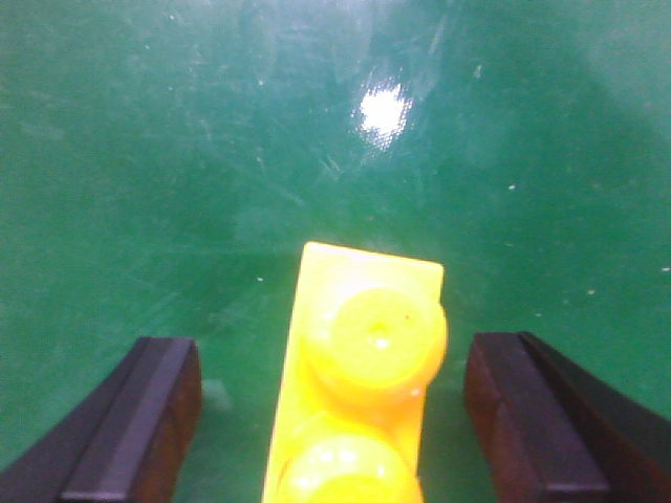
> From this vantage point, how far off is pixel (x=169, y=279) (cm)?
15.6
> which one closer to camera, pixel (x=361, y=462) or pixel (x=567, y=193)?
pixel (x=361, y=462)
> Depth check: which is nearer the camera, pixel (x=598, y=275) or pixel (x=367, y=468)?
pixel (x=367, y=468)
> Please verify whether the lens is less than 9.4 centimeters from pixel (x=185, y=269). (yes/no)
No
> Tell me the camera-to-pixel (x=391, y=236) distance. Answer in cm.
15.9
